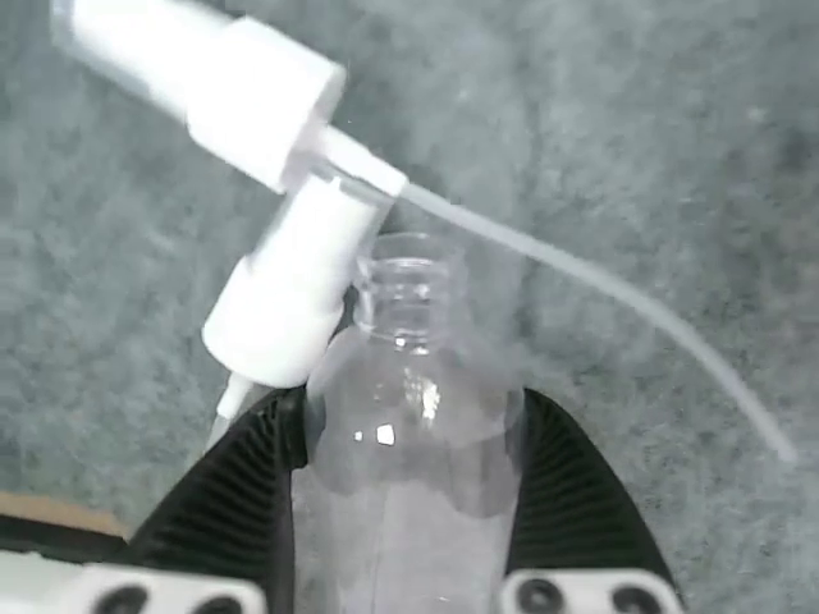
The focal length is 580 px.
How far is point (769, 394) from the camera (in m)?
0.146
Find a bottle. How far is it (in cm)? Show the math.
Location: (413, 416)
Edge pixels: (305, 424), (524, 424)
Size in pixels = 524 - 305 = 219 px
Real size: about 4.5 cm
Distance = focal length * real size / size in pixels = 580 * 4.5 / 219 = 11.9 cm
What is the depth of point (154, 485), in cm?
15.4
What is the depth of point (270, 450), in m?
0.109
